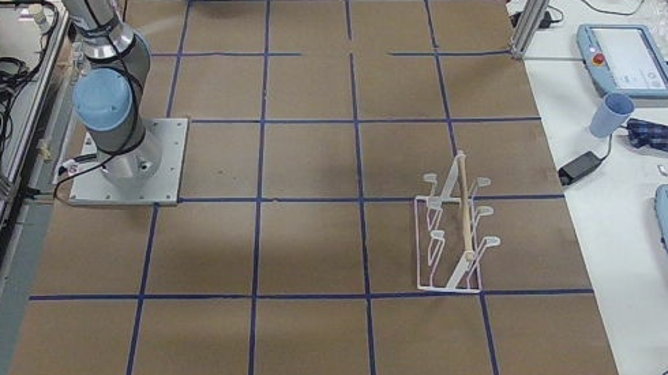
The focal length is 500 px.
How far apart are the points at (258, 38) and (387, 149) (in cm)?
52.6
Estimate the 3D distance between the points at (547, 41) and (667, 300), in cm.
83.9
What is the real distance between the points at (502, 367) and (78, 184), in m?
1.014
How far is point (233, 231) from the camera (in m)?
1.142
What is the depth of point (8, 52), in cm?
236.0
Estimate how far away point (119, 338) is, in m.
1.020
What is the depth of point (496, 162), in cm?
122.4
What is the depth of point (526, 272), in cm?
108.3
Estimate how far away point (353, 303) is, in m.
1.052
